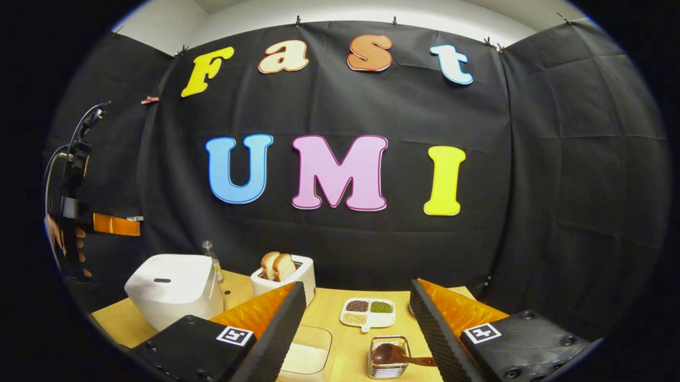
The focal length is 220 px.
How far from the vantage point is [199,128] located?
31.71 inches

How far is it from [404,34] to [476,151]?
2.458 feet

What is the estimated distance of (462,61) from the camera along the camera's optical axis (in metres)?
0.74

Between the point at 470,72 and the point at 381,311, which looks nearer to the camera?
the point at 381,311

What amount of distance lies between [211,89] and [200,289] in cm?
96.7

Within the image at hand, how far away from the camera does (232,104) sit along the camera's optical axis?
0.80m

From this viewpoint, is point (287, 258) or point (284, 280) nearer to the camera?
point (284, 280)

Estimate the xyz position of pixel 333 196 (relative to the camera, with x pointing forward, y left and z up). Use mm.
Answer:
(798, 25, -23)

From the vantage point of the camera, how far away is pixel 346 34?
29.94 inches

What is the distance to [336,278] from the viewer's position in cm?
80.8

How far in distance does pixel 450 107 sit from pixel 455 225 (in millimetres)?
567

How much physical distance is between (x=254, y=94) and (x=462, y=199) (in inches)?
40.05

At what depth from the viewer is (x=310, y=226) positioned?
80.8 cm

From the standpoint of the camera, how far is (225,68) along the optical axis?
0.78 metres

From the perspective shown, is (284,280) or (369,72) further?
(369,72)

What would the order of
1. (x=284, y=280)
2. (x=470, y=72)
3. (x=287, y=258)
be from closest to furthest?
(x=284, y=280), (x=287, y=258), (x=470, y=72)

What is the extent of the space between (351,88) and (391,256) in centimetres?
78.0

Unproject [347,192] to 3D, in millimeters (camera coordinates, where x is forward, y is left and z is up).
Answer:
(797, -30, -6)

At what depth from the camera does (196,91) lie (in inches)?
30.41

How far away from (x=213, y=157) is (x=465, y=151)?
1.08 meters

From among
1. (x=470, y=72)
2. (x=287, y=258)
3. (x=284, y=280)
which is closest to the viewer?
(x=284, y=280)

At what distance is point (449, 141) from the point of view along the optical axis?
0.76 m

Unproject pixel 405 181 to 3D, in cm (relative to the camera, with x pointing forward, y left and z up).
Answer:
(77.6, -24.4, 4.0)
